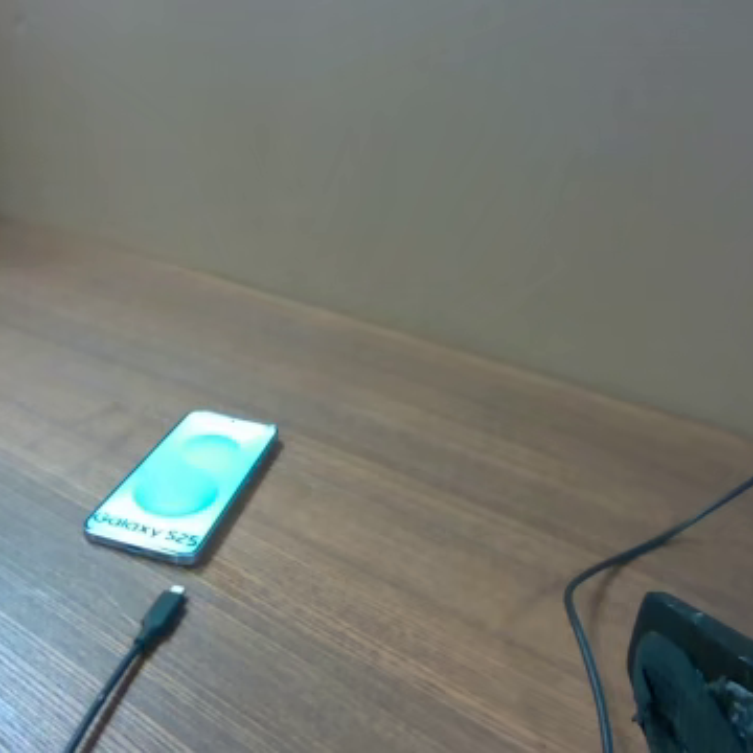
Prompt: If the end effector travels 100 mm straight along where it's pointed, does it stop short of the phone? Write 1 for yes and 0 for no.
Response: 1

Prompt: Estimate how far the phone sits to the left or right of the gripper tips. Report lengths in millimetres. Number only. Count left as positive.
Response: 84

